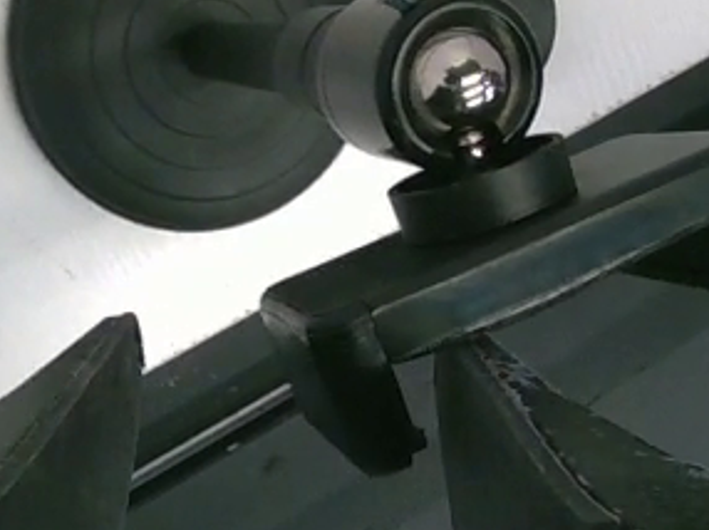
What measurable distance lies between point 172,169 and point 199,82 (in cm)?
2.8

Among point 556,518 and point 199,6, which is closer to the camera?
point 556,518

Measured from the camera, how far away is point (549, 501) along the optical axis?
0.270ft

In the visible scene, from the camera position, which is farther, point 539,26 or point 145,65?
point 145,65

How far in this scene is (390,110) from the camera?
140mm

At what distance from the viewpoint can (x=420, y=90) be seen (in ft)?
0.460

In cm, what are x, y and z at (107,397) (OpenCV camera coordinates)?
(-3.0, 1.6, 11.9)

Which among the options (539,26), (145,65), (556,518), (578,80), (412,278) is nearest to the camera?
(556,518)

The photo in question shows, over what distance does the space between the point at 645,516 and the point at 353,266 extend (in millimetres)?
71

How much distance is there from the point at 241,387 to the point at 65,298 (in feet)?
0.226

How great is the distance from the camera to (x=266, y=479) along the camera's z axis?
0.339 meters

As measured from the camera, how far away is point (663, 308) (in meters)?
0.388

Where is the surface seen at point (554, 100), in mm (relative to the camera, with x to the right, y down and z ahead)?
(71, -59, 352)

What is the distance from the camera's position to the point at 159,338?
31.5 cm

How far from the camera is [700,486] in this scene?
0.283 feet

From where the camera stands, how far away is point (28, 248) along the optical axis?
11.49 inches

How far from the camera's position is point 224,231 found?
12.39 inches

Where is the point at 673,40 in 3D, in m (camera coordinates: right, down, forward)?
(0.118, -0.084, 0.366)

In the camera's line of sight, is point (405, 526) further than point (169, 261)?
Yes

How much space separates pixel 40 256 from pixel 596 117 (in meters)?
0.203

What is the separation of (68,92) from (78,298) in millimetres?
66

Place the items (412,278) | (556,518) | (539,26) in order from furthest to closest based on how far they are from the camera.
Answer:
1. (539,26)
2. (412,278)
3. (556,518)

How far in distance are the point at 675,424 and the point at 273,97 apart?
21.9 centimetres
